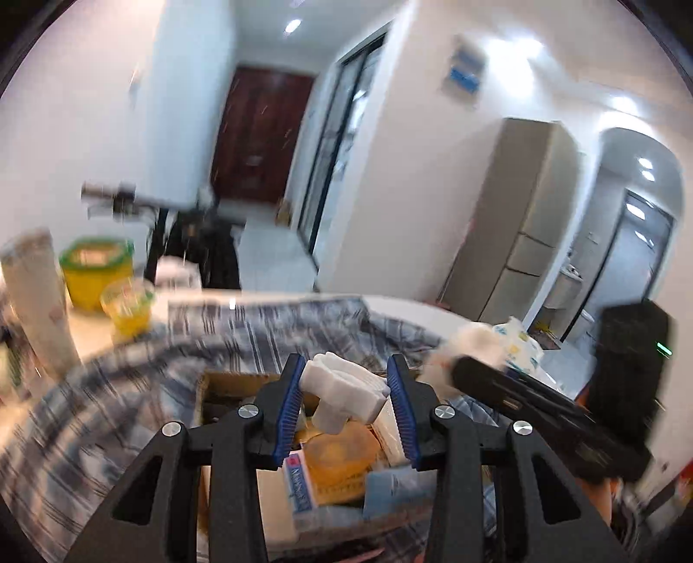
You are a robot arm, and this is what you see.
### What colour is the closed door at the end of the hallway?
Dark reddish brown

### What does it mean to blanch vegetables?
Boil briefly, then cool in ice water

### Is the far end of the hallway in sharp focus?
No, it's blurry

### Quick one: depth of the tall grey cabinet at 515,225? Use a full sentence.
From the look of it, the tall grey cabinet at 515,225 is 1.4 metres from the camera.

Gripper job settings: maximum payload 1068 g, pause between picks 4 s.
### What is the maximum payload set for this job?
1068 g

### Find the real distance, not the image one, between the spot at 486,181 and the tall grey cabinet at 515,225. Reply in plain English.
Straight-line distance, the spot at 486,181 to the tall grey cabinet at 515,225: 0.4 metres.

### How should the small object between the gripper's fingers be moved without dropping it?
Slowly, with a steady grip

